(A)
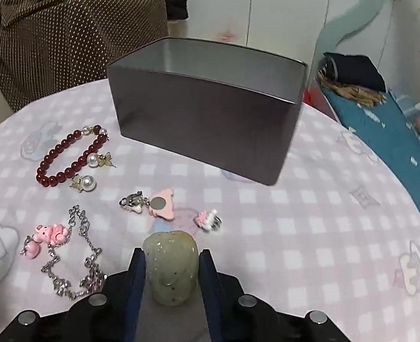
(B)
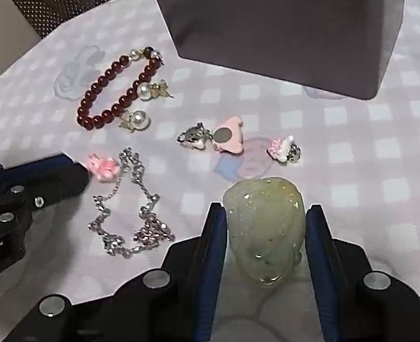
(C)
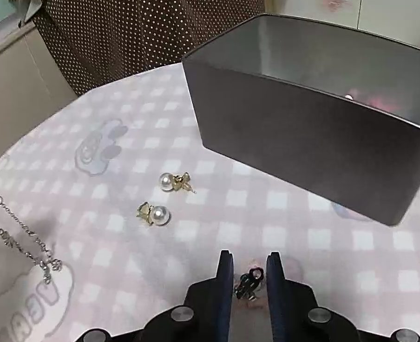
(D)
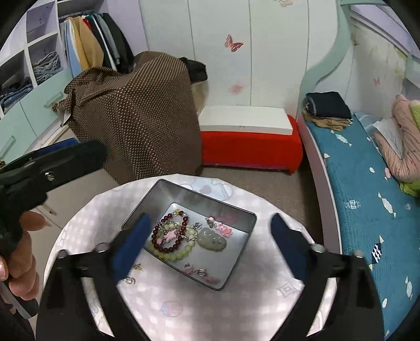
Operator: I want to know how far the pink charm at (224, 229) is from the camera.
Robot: 8.8 inches
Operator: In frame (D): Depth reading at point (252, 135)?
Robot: 37.8 inches
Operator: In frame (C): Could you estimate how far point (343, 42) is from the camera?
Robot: 6.7 inches
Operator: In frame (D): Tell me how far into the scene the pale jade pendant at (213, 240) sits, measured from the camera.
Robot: 8.5 inches
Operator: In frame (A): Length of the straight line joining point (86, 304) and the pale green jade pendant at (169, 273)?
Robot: 2.1 inches
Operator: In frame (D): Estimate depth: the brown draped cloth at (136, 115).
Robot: 19.8 inches
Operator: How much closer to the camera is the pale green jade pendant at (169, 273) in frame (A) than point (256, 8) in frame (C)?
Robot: 25.9 inches
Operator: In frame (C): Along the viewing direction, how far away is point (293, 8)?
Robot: 42.4 inches
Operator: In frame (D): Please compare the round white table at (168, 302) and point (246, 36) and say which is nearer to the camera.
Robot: the round white table at (168, 302)
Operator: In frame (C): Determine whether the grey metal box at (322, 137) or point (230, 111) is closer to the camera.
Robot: the grey metal box at (322, 137)
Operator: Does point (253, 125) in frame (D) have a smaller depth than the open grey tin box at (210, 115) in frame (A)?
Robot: nope
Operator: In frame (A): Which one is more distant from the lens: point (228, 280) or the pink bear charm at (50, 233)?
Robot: the pink bear charm at (50, 233)
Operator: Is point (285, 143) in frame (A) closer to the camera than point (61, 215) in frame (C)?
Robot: yep
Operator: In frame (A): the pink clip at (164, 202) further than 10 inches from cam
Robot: nope
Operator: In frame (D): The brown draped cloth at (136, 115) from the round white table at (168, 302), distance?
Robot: 21.3 inches
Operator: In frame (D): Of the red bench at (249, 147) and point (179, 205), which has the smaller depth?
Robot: point (179, 205)
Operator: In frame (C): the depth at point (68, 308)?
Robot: 5.4 inches
